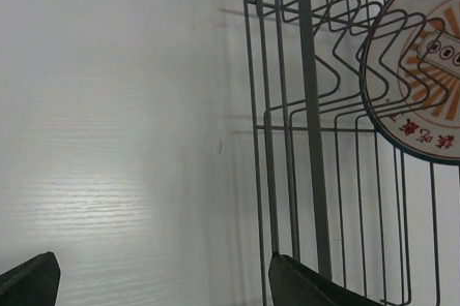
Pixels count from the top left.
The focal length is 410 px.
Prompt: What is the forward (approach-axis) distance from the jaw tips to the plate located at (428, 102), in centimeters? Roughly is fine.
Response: About 24 cm, forward only.

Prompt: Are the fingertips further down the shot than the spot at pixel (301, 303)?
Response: No.

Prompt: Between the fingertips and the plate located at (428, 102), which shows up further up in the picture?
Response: In the picture, the plate located at (428, 102) appears further up.

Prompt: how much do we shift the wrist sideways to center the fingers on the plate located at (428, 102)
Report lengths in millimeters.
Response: My estimate is 241 mm right.

